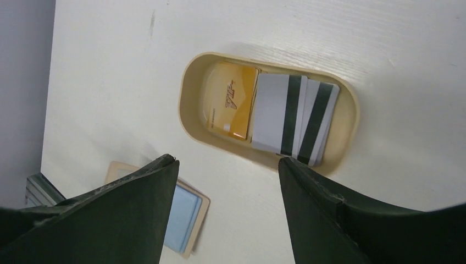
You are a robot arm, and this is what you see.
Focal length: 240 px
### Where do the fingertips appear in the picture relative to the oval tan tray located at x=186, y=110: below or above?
below

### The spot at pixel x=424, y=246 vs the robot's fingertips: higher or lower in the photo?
lower

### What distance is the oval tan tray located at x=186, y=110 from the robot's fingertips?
approx. 0.152 m

